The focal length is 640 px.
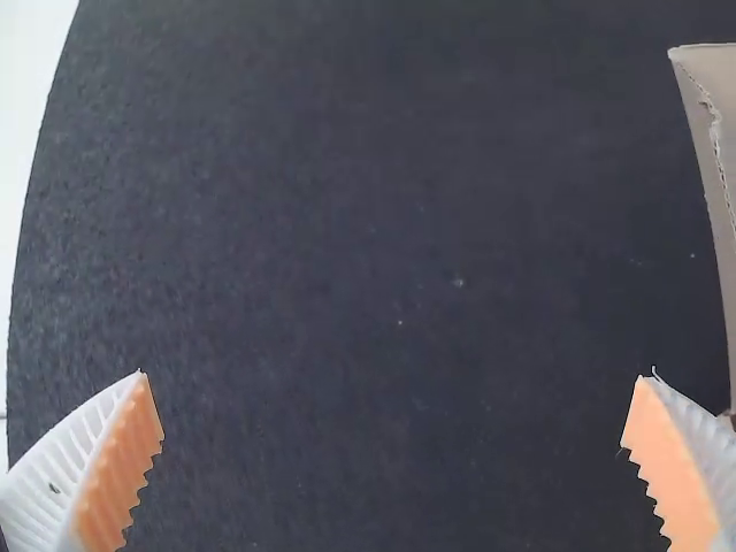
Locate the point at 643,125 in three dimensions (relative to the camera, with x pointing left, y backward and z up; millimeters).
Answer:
(-151, -351, 99)

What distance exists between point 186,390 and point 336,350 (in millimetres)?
83

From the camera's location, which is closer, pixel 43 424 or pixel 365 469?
pixel 365 469

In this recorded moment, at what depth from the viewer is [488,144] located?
35.5 cm

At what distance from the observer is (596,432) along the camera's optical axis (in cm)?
28.3

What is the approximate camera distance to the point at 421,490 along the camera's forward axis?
11.10 inches

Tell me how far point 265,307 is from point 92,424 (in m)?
0.223

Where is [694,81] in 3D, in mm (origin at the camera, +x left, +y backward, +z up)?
(-104, -188, 72)

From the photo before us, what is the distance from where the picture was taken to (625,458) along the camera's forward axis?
10.86 inches

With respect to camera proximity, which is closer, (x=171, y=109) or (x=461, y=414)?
(x=461, y=414)

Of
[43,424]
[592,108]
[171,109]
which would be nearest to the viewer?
[43,424]

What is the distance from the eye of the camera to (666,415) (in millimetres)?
108

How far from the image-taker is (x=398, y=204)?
0.344 m

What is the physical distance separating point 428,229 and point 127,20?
33.6cm

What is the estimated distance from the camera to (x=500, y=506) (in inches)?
10.80

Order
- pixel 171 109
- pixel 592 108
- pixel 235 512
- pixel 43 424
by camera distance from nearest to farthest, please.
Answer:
pixel 235 512 < pixel 43 424 < pixel 592 108 < pixel 171 109

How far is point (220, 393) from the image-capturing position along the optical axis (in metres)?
0.311

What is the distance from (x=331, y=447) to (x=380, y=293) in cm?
8.2

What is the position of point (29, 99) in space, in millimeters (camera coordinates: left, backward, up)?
(315, -432, 161)

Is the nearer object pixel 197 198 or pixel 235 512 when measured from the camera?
pixel 235 512

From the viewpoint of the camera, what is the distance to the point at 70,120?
407 millimetres

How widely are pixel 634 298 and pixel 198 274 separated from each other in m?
0.235

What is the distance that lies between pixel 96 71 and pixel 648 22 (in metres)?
0.425
